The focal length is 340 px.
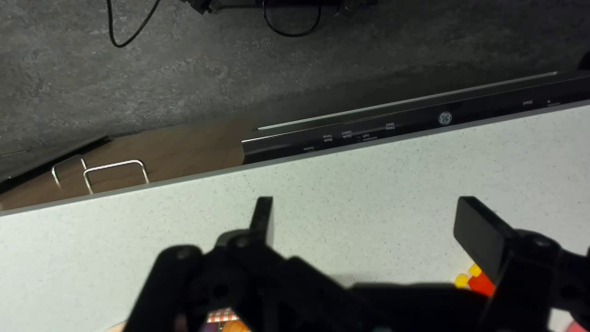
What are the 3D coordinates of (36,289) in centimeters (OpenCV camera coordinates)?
(-40.6, 19.2, 52.8)

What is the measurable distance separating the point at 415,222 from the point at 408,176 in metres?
0.075

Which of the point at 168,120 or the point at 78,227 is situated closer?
the point at 78,227

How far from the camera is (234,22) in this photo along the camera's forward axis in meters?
1.226

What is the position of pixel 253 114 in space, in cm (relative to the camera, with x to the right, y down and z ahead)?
(-14.7, -18.1, 116.9)

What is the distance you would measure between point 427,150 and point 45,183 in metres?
0.746

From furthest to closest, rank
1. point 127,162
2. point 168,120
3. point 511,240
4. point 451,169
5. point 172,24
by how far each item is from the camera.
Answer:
point 168,120
point 172,24
point 127,162
point 451,169
point 511,240

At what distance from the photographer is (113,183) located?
58.1 cm

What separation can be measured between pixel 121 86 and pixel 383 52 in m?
1.001

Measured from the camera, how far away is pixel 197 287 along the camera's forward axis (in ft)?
0.333

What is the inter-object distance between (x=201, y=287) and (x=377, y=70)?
1288 mm

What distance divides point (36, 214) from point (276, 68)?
95.0 centimetres

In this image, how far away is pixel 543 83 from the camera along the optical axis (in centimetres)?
52.6

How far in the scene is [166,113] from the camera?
1.328 m

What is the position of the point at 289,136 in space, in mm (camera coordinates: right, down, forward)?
(-11, -48, 546)

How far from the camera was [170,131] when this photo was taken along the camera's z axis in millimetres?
1151

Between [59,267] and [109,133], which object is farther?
[109,133]

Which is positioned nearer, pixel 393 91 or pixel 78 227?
pixel 78 227

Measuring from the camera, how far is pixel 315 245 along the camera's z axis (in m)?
0.521

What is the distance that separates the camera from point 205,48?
1254 mm

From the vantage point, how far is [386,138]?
490mm

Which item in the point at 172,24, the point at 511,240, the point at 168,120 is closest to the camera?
the point at 511,240

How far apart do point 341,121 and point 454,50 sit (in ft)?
3.130
